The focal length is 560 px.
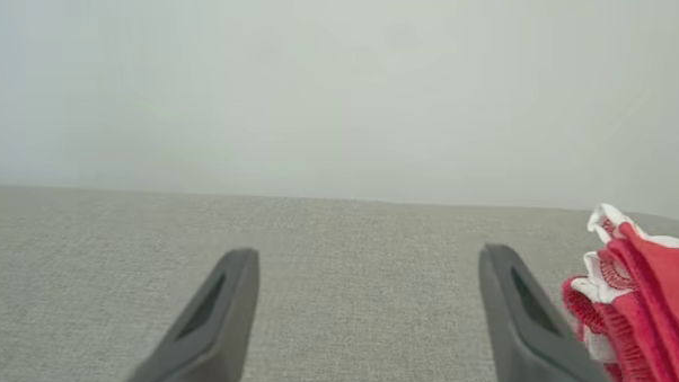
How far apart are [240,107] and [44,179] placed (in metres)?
0.254

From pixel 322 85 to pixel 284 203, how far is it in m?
0.192

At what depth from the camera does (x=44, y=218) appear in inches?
16.22

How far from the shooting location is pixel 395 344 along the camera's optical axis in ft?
0.951

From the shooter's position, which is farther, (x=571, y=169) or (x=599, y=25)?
(x=571, y=169)

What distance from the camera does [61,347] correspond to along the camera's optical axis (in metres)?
0.286

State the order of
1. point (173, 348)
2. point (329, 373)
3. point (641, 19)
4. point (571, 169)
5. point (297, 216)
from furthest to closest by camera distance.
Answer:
point (571, 169), point (641, 19), point (297, 216), point (329, 373), point (173, 348)

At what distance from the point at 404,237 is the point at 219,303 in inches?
12.30

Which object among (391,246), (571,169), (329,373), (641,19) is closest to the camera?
(329,373)

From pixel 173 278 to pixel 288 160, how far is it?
0.313 m

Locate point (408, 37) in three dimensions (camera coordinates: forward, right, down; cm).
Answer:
(57.2, 7.1, -15.5)

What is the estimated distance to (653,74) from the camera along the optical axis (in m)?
0.565

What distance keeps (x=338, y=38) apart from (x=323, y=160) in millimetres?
133

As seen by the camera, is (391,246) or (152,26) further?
(152,26)

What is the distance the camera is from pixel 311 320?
0.307 metres

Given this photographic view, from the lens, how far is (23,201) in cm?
44.2

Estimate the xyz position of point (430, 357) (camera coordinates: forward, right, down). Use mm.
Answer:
(281, 48, 88)

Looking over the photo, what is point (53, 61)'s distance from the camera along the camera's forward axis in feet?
2.013

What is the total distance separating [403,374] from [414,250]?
0.408ft

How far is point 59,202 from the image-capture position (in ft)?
1.439

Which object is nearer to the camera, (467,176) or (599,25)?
(599,25)

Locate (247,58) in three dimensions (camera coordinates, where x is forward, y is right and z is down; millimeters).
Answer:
(595, -94, -136)

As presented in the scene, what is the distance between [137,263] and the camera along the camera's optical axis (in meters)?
0.358
